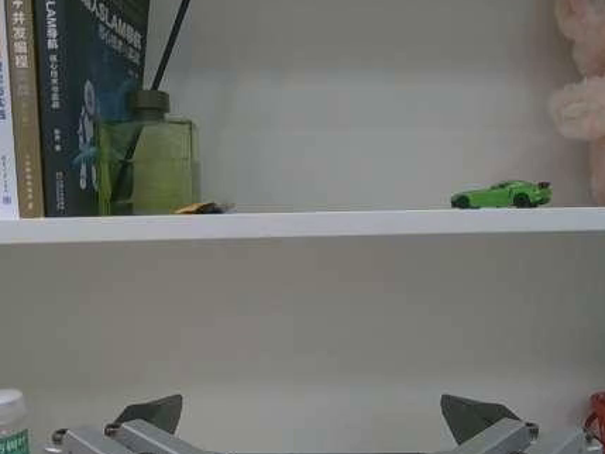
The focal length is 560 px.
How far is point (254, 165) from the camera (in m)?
0.648
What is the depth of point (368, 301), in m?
0.674
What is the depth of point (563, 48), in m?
0.656
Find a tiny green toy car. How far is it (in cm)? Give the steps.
Position in the image: (509, 193)
Edge pixels: (454, 194), (550, 194)
Apparent size = 550 − 454 = 96 px
True size ≈ 7.8 cm
Depth = focal length × true size / apparent size = 560 × 7.8 / 96 = 45.5 cm
